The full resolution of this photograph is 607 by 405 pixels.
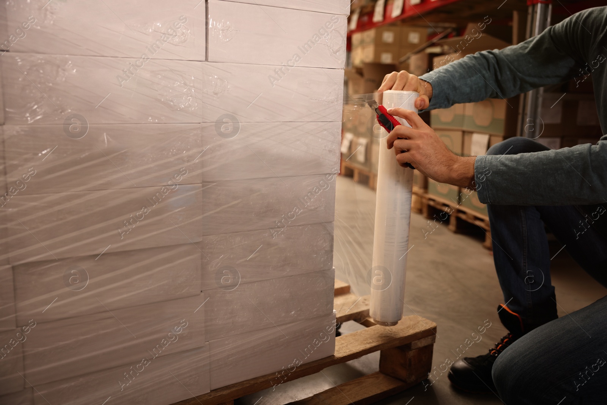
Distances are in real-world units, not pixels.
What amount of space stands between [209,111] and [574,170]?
3.06ft

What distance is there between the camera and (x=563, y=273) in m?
2.95

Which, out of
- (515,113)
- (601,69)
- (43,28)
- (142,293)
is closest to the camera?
(43,28)

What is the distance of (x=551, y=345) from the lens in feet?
3.92

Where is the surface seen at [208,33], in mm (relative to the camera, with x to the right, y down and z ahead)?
(-231, -411, 1096)

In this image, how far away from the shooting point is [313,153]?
1.31 meters

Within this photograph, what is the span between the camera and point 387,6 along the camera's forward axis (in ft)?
15.8

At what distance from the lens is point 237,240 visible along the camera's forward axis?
124cm

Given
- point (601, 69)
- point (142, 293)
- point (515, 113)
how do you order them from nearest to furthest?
point (142, 293) → point (601, 69) → point (515, 113)

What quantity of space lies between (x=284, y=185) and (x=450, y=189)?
2.76 metres

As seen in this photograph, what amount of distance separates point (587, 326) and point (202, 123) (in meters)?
1.12

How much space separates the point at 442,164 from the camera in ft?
3.99

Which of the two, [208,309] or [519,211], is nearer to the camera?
[208,309]

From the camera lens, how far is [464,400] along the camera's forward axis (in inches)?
64.2

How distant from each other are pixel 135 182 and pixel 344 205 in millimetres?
733

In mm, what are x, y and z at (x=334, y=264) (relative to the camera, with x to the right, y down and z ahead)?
(154, 311, 2270)

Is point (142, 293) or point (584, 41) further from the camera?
point (584, 41)

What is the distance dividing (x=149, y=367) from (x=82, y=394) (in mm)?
164

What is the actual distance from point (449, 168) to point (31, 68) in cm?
102

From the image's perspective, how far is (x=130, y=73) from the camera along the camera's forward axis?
1.03 meters

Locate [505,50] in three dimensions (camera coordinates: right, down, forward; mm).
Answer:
(786, -590, 1756)

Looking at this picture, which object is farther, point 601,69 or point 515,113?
point 515,113

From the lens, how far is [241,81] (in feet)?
3.78
